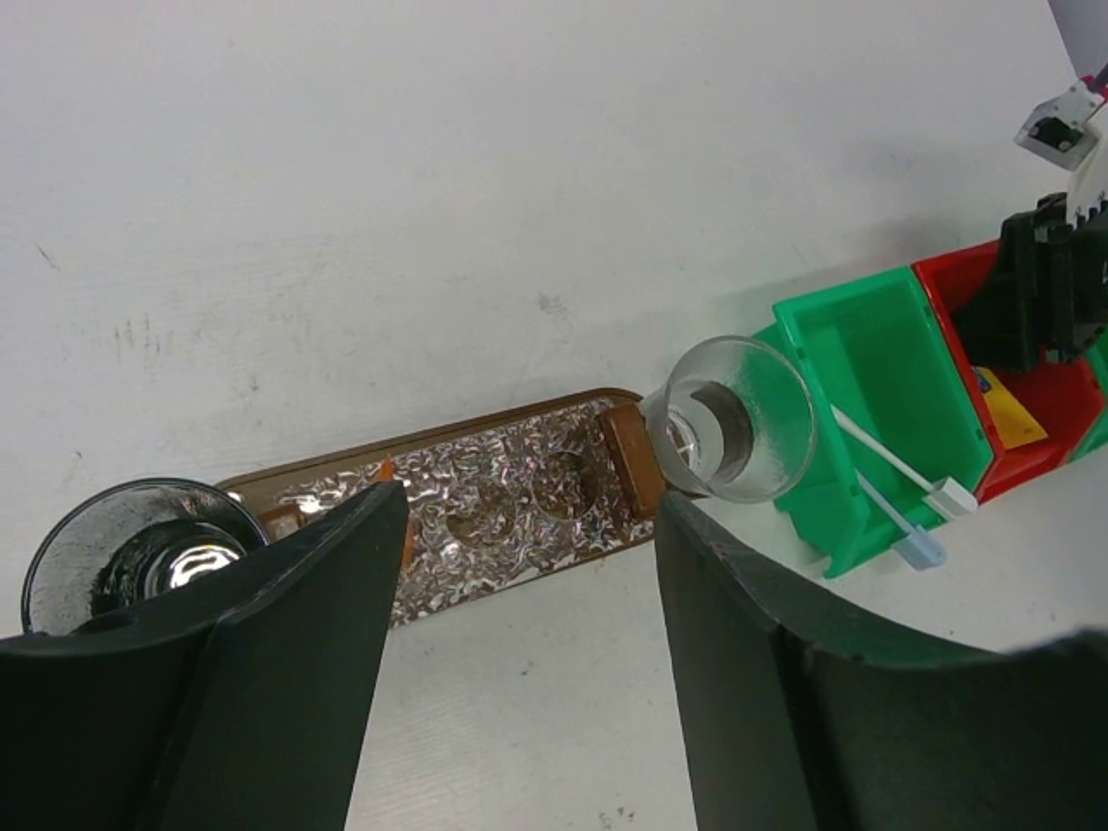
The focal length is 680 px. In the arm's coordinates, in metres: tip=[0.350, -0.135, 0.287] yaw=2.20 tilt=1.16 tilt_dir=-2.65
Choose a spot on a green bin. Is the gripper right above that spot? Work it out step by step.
Green bin: at (863, 341)
Where the gripper would land: (428, 553)
Offset right in the picture ≈ 0.319 m
Offset up in the picture ≈ 0.168 m
Picture right, in the arm's axes = (cos(yaw), sin(yaw)) = (cos(2.20), sin(2.20)) = (-0.589, 0.808)
Picture up, in the arm's axes = (-sin(yaw), cos(yaw)) = (-0.808, -0.589)
Move = offset right × picture right + offset up × picture up = 0.319 × (-0.589, 0.808) + 0.168 × (-0.808, -0.589) = (-0.324, 0.159) m
New position = tip + move = (0.350, -0.135) + (-0.324, 0.159) = (0.026, 0.024) m
Distance to move = √((-0.324)² + 0.159²) = 0.361 m
Lined up (within 0.02 m)? 0.361 ≥ 0.02, so no
